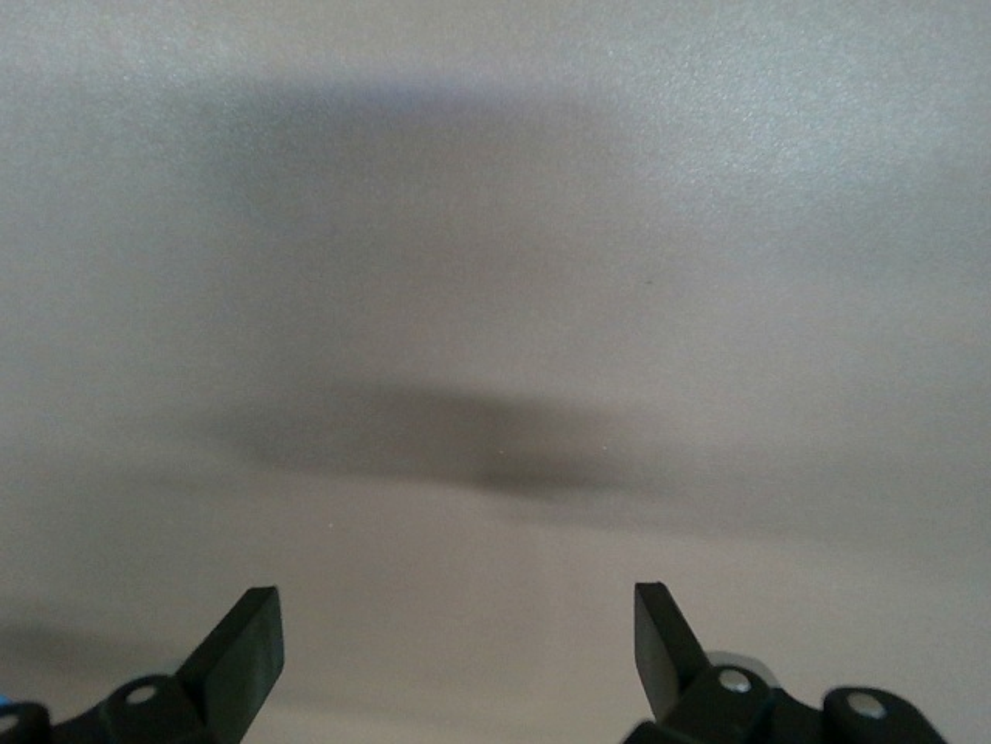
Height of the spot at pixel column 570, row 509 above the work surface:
0.000 m
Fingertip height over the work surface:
0.059 m
